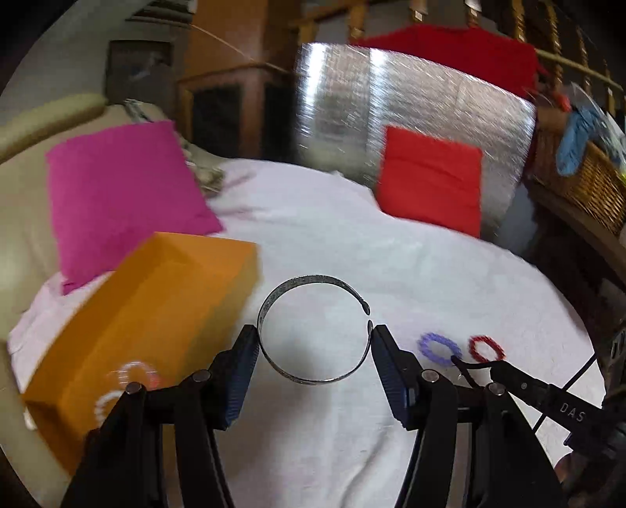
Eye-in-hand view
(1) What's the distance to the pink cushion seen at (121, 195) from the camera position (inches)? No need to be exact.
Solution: Close to 14 in.
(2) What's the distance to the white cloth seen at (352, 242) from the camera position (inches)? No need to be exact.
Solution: Close to 19 in.
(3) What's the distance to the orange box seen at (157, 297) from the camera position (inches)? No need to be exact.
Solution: Close to 12 in.
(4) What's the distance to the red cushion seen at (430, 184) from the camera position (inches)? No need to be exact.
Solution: Close to 28 in.
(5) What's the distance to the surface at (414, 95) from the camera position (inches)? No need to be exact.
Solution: Close to 27 in.
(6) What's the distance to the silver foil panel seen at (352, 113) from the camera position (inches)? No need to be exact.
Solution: Close to 32 in.
